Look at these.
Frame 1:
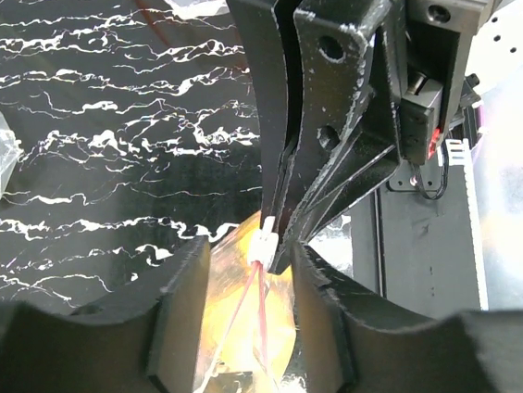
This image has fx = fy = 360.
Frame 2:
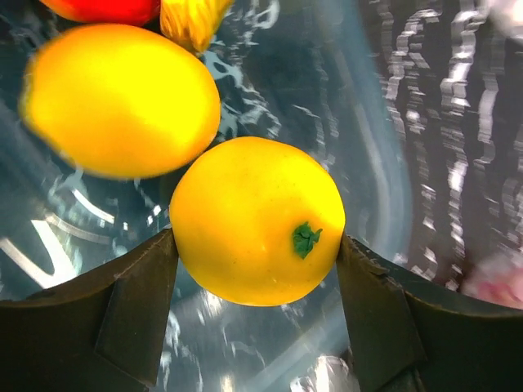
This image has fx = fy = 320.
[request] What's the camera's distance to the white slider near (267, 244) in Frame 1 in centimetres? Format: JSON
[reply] {"answer_cm": 15.7}
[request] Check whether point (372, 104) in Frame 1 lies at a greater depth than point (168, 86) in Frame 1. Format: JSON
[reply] {"answer": false}
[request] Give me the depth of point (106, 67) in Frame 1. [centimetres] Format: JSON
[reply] {"answer_cm": 54.0}
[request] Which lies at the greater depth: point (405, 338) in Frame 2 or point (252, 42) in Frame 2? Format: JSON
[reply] {"answer": "point (252, 42) in Frame 2"}
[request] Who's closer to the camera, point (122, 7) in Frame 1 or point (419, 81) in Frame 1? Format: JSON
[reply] {"answer": "point (419, 81) in Frame 1"}
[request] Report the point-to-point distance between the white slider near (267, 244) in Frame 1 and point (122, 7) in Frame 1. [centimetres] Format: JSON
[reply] {"answer_cm": 55.9}
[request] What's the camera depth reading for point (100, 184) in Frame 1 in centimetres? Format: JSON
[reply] {"answer_cm": 50.3}
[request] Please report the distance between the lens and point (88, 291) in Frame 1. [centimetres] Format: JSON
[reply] {"answer_cm": 47.4}
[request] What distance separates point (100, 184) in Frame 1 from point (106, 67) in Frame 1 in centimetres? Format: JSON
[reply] {"answer_cm": 18.2}
